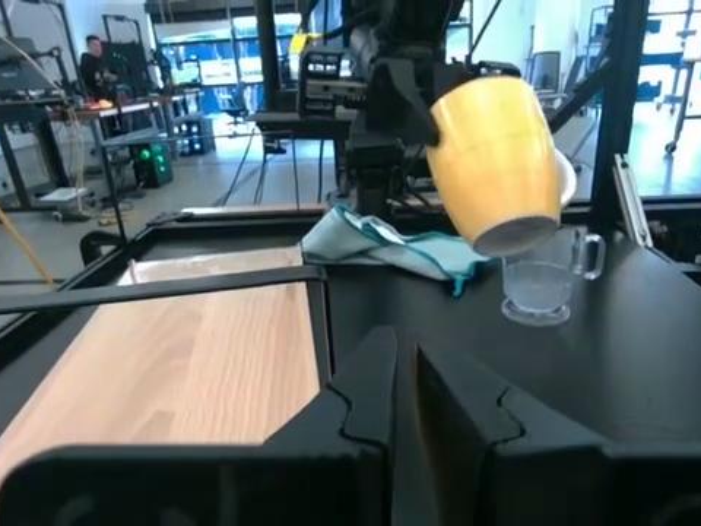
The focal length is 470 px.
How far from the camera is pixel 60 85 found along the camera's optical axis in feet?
11.730

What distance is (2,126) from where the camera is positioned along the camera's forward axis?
3.537 metres

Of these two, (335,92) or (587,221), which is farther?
(587,221)

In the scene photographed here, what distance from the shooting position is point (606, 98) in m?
0.666

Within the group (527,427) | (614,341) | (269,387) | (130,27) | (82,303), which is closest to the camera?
(527,427)

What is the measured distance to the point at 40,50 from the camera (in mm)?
3675

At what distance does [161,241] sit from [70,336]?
0.287 meters

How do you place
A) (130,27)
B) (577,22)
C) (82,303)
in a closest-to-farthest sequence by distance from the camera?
1. (82,303)
2. (577,22)
3. (130,27)

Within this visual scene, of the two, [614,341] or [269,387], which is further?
[614,341]

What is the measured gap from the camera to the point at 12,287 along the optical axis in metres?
2.531

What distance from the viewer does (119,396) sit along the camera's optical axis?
0.329 metres

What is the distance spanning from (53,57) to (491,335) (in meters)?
4.293

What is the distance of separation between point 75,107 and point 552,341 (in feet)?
13.506

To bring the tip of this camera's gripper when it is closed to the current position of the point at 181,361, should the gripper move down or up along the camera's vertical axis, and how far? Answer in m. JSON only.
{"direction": "down", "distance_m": 0.056}

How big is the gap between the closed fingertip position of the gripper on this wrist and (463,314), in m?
0.390

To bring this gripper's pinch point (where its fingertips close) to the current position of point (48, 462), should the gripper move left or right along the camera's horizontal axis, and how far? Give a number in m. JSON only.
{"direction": "left", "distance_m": 0.035}

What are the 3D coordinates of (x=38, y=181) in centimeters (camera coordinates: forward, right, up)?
(387.9, -254.0, 66.0)

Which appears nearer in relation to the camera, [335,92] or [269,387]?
[269,387]

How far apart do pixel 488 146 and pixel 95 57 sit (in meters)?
4.274

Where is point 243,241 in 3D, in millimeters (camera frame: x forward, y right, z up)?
(734, -165, 33)

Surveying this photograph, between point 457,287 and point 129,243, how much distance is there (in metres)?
0.483

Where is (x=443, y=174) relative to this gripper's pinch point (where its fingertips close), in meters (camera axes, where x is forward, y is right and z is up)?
(0.219, 0.052, 0.081)

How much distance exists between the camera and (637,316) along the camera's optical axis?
0.457m

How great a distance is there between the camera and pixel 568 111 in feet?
2.263

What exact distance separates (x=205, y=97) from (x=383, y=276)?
447.0cm

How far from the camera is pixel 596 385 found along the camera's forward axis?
367mm

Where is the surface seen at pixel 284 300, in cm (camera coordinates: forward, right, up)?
(46.1, -6.4, -3.6)
